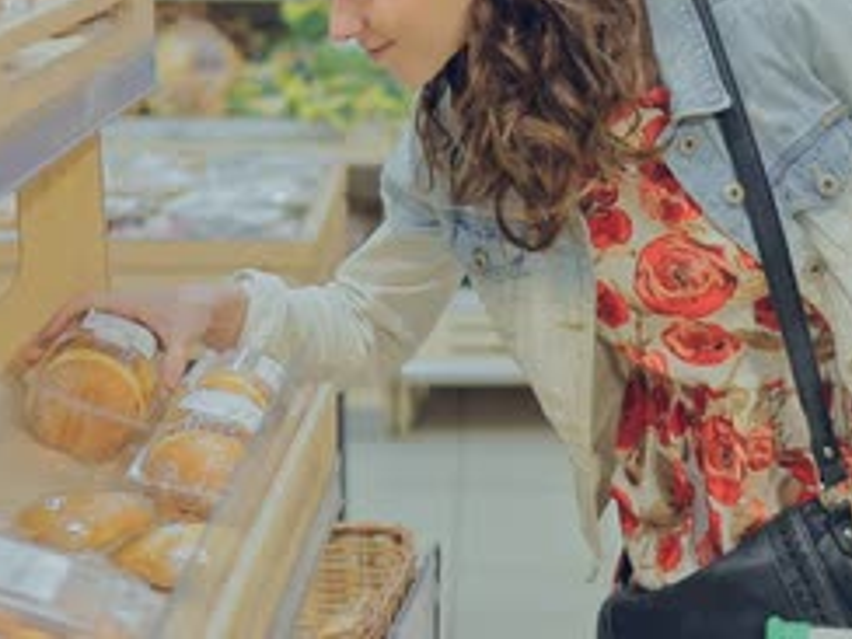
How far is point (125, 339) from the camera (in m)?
2.430
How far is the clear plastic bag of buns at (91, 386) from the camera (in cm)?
239.8
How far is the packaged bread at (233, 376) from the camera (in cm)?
253.9
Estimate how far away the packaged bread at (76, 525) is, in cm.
217.6
